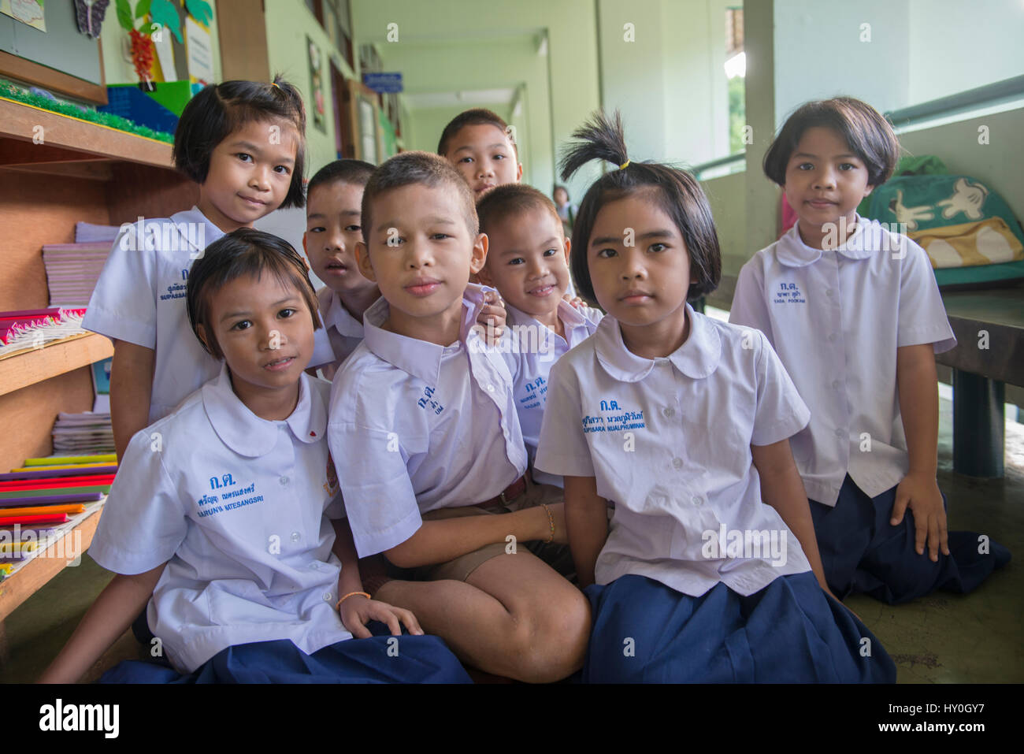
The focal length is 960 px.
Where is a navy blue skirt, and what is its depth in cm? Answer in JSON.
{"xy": [314, 665], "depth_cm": 121.1}
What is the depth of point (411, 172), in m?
1.381
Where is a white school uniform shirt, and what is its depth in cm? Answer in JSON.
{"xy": [231, 522], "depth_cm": 126.9}
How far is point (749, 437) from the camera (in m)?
1.299
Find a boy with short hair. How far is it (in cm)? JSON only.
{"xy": [447, 439], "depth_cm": 142.6}
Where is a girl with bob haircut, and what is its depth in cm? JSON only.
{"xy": [683, 457], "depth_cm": 129.8}
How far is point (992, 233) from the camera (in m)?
1.972
